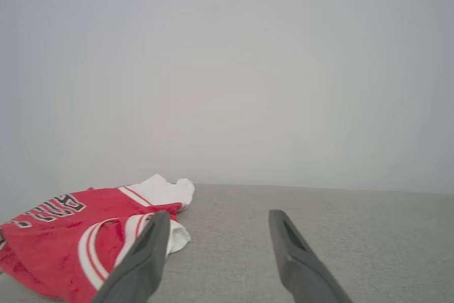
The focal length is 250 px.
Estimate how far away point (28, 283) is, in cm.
24.8
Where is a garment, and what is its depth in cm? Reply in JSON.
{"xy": [59, 246], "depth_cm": 27.0}
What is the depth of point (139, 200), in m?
0.418
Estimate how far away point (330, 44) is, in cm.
50.9
